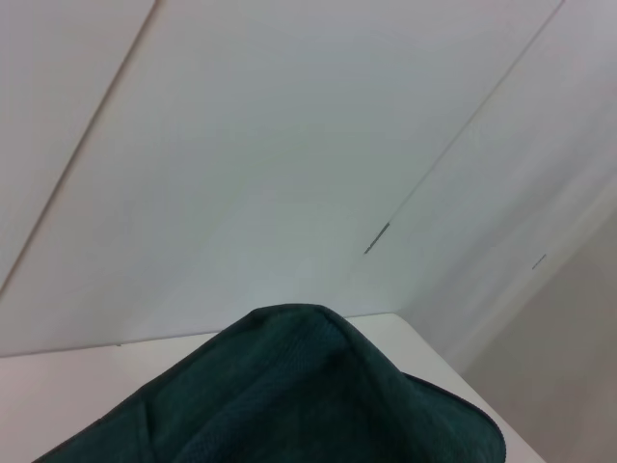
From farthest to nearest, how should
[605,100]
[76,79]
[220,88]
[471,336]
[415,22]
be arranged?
[471,336]
[605,100]
[415,22]
[220,88]
[76,79]

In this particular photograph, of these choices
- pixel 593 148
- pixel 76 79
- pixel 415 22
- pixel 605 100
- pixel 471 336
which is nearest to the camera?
pixel 76 79

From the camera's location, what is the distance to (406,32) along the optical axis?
41.1 centimetres

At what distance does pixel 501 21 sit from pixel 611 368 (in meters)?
1.328

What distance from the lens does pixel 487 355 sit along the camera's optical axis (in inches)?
66.65

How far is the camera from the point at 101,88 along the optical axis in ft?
0.944

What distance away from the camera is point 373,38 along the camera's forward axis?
1.289 ft

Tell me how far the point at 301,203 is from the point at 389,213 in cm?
15.6

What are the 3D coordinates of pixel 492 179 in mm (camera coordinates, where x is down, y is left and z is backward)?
(-67, -234, -730)

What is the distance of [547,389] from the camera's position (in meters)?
1.610

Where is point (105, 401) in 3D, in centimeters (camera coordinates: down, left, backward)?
(11.4, 13.4, -40.2)

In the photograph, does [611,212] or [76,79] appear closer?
[76,79]

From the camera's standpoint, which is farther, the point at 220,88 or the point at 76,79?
the point at 220,88

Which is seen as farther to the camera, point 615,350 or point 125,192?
point 615,350

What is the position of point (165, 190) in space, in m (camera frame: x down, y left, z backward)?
(-0.027, 0.085, -0.366)

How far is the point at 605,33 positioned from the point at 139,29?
553 millimetres

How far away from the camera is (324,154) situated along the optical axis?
45.2cm

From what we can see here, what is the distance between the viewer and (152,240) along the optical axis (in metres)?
0.392

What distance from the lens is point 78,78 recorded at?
277mm

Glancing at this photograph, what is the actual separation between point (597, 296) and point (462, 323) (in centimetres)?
53.5

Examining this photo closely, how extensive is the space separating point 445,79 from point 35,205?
13.19 inches

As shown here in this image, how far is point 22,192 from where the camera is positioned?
300 mm

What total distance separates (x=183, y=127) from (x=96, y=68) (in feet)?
0.227
